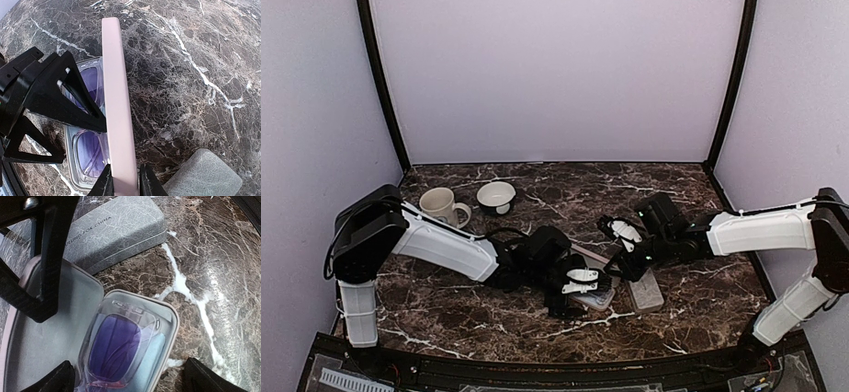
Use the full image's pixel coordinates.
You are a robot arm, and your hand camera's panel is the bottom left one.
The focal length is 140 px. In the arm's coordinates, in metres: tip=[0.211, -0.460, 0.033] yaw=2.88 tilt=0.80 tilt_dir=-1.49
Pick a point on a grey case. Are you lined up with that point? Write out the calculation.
Grey case: pixel (118, 229)
Spot straight below the gripper: (132, 367)
Error right in the picture ≈ -0.002 m
Error up in the picture ≈ 0.112 m
Picture right, in the arm's axes = (cos(yaw), sin(yaw)) = (cos(2.88), sin(2.88)) = (-0.966, 0.259)
Picture up, in the arm's axes = (-sin(yaw), cos(yaw)) = (-0.259, -0.966)
Move = error right × picture right + error up × picture up = -0.002 × (-0.966, 0.259) + 0.112 × (-0.259, -0.966) = (-0.027, -0.109) m
New position = tip + move = (0.211, -0.460) + (-0.027, -0.109) = (0.184, -0.569) m
Distance to move = √((-0.027)² + (-0.109)²) = 0.112 m
Lined up (within 0.02 m)? 0.112 ≥ 0.02, so no
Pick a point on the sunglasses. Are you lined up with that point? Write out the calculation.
Sunglasses: pixel (116, 349)
Spot straight below the gripper: (132, 367)
Error right in the picture ≈ -0.011 m
Error up in the picture ≈ 0.015 m
Picture right, in the arm's axes = (cos(yaw), sin(yaw)) = (cos(2.88), sin(2.88)) = (-0.966, 0.259)
Picture up, in the arm's axes = (-sin(yaw), cos(yaw)) = (-0.259, -0.966)
Move = error right × picture right + error up × picture up = -0.011 × (-0.966, 0.259) + 0.015 × (-0.259, -0.966) = (0.007, -0.017) m
New position = tip + move = (0.211, -0.460) + (0.007, -0.017) = (0.218, -0.477) m
Distance to move = √(0.007² + (-0.017)²) = 0.018 m
Lined up (within 0.02 m)? 0.018 < 0.02, so yes
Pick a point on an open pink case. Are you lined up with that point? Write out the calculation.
Open pink case: pixel (173, 323)
Spot straight below the gripper: (132, 367)
Error right in the picture ≈ 0.032 m
Error up in the picture ≈ 0.034 m
Picture right, in the arm's axes = (cos(yaw), sin(yaw)) = (cos(2.88), sin(2.88)) = (-0.966, 0.259)
Picture up, in the arm's axes = (-sin(yaw), cos(yaw)) = (-0.259, -0.966)
Move = error right × picture right + error up × picture up = 0.032 × (-0.966, 0.259) + 0.034 × (-0.259, -0.966) = (-0.040, -0.025) m
New position = tip + move = (0.211, -0.460) + (-0.040, -0.025) = (0.171, -0.485) m
Distance to move = √((-0.040)² + (-0.025)²) = 0.047 m
Lined up (within 0.02 m)? 0.047 ≥ 0.02, so no
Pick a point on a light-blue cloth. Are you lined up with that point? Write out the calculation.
Light-blue cloth: pixel (153, 359)
Spot straight below the gripper: (132, 367)
Error right in the picture ≈ 0.015 m
Error up in the picture ≈ 0.005 m
Picture right, in the arm's axes = (cos(yaw), sin(yaw)) = (cos(2.88), sin(2.88)) = (-0.966, 0.259)
Picture up, in the arm's axes = (-sin(yaw), cos(yaw)) = (-0.259, -0.966)
Move = error right × picture right + error up × picture up = 0.015 × (-0.966, 0.259) + 0.005 × (-0.259, -0.966) = (-0.016, -0.001) m
New position = tip + move = (0.211, -0.460) + (-0.016, -0.001) = (0.195, -0.461) m
Distance to move = √((-0.016)² + (-0.001)²) = 0.016 m
Lined up (within 0.02 m)? 0.016 < 0.02, so yes
